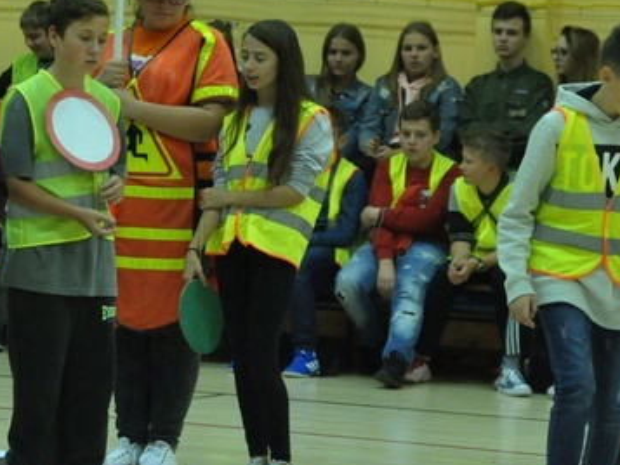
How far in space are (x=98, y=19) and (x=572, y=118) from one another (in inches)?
73.9

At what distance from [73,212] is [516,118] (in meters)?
11.5

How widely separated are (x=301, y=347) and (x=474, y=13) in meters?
4.02

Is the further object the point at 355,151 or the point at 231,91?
the point at 355,151

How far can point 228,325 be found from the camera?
14019mm

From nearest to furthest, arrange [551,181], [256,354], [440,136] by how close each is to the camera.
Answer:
1. [551,181]
2. [256,354]
3. [440,136]

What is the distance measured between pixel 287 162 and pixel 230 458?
7.02 ft

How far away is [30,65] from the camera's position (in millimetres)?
19315

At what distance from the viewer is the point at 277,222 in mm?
13844

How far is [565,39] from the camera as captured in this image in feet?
77.0

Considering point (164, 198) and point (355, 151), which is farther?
point (355, 151)

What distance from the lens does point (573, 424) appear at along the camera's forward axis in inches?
436

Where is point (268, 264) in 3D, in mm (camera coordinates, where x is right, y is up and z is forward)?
(-146, -112, 13837)

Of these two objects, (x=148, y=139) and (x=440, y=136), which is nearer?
(x=148, y=139)

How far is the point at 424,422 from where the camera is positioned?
62.4ft

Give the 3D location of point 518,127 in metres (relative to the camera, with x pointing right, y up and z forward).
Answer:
(1.24, 0.63, 23.60)

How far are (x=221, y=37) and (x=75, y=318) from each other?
7.32ft

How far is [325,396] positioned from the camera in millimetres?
20910

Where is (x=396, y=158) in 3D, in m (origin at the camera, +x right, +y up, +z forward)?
(0.51, 0.43, 23.20)

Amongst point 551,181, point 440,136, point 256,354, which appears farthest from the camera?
point 440,136

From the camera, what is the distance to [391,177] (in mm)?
23263

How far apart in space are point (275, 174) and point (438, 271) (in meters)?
8.82

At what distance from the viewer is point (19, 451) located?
41.1 ft
